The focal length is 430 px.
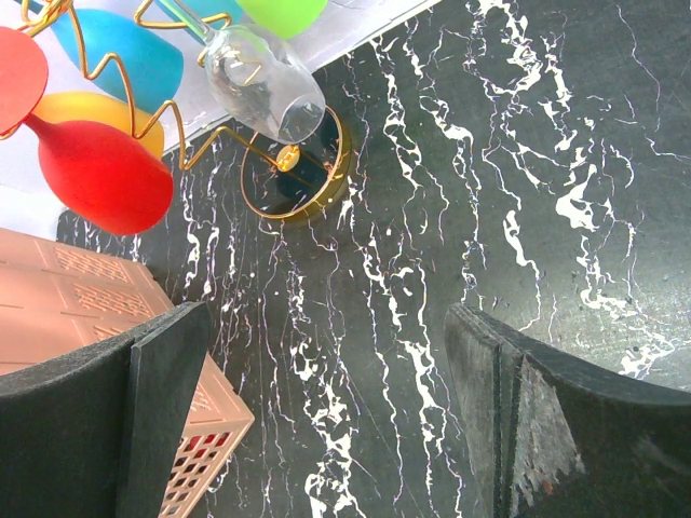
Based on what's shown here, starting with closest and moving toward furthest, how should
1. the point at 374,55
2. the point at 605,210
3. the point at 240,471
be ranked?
the point at 605,210 → the point at 240,471 → the point at 374,55

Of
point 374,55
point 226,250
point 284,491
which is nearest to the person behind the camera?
point 284,491

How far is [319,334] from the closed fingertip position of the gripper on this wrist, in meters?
0.316

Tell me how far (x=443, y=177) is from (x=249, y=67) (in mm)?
216

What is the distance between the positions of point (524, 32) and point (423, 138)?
0.140 m

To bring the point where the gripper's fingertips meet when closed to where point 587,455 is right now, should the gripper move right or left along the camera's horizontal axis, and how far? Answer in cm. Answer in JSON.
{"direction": "right", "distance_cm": 4.6}

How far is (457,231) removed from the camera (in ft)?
1.333

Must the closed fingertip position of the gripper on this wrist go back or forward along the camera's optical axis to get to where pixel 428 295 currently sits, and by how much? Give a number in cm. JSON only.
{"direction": "forward", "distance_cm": 25.7}

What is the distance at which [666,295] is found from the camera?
31.0cm

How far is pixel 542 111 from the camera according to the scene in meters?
0.390

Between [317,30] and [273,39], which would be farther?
[317,30]

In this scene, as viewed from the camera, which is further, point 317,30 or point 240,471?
point 317,30

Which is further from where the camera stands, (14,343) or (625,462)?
(14,343)

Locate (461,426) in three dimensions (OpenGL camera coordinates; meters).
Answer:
(0.099, -0.140, -0.363)

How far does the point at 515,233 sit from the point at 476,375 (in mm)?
290

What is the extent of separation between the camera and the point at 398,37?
19.68 inches

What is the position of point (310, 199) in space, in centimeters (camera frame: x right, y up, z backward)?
(-4.1, 7.3, -48.5)

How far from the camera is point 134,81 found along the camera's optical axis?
0.421 metres

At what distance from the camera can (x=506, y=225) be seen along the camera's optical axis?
1.258 ft

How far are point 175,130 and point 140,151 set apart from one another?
1.265 feet

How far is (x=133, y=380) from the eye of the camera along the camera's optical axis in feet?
0.318

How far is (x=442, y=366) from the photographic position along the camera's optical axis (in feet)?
1.258

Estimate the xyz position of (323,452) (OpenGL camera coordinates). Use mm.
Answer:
(-23, -190, -423)

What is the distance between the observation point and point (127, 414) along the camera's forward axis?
95mm

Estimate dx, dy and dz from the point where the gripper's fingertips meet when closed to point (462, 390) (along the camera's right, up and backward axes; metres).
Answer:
(0.044, -0.023, 0.018)

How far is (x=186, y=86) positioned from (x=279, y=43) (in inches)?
14.48

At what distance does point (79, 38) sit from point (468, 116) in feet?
1.142
